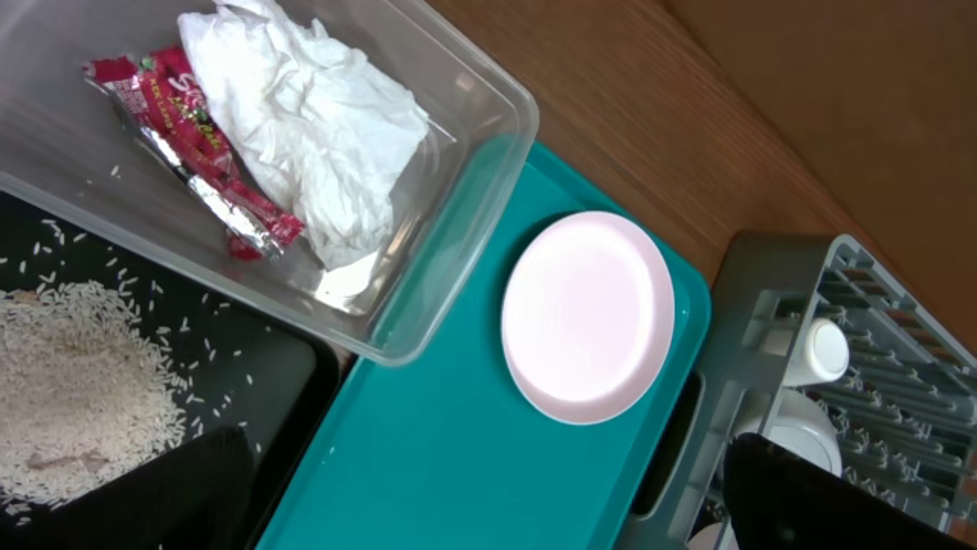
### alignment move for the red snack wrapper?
0.188 m left and 0.049 m up in the gripper's frame.

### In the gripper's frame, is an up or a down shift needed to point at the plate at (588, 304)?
In the gripper frame, pointing straight at the plate at (588, 304) requires the gripper to move down.

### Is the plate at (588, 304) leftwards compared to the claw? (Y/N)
N.

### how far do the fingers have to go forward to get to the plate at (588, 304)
About 0.322 m along the axis.

